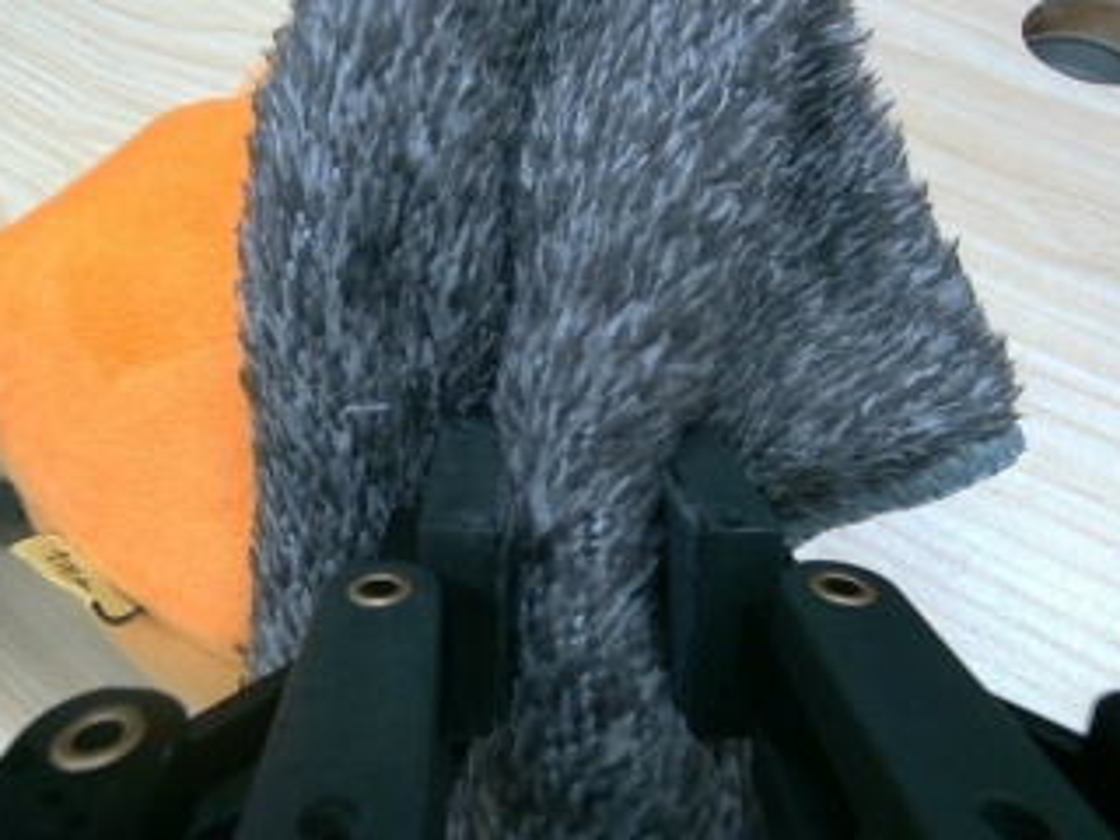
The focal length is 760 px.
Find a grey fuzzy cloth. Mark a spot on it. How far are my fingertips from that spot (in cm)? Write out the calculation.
Where the fingertips would meet: pixel (562, 464), depth ≈ 11.2 cm
Grey fuzzy cloth: pixel (589, 232), depth ≈ 8.6 cm
Ahead = object depth - fingertip depth = 8.6 - 11.2 = -2.6 cm
Right of the fingertips ≈ 0.1 cm
Down from the fingertips ≈ -2.8 cm
Straight-line distance = √(ahead² + right² + down²) = √((-2.6)² + 0.1² + (-2.8)²) = 3.8 cm
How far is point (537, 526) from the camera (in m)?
0.083
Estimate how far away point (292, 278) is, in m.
0.090
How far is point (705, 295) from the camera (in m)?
0.086
